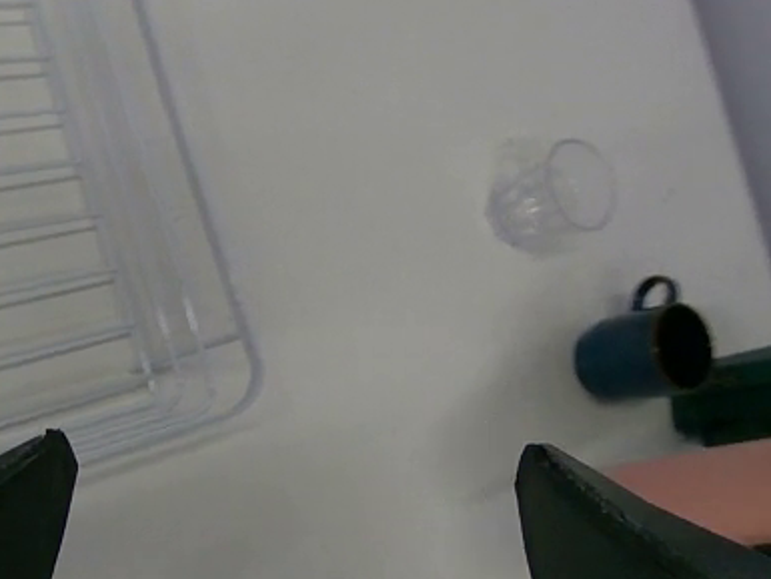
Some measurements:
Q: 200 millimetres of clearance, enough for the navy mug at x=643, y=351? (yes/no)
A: Yes
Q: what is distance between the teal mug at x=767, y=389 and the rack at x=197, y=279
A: 407 millimetres
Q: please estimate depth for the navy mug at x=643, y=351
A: Close to 526 millimetres.
